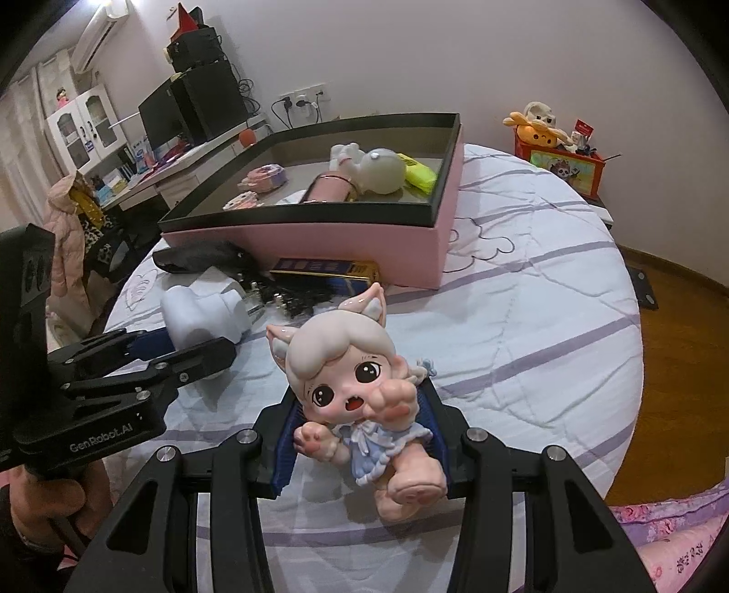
Figure out whether the cat-eared doll figurine located at <351, 388> or pixel <254, 127> is nearer the camera.
The cat-eared doll figurine located at <351, 388>
Figure out whether pixel <181, 255> or pixel <171, 130> is nearer the camera.
Pixel <181, 255>
Figure out whether pixel <192, 257> or pixel <272, 371> is nearer the camera.
Pixel <272, 371>
Figure out whether pixel <264, 349> or pixel <367, 437> is nearer the camera.
Pixel <367, 437>
Judging from the image, how far is pixel <272, 371> from the cat-eared doll figurine located at <351, 388>?
Approximately 90 millimetres
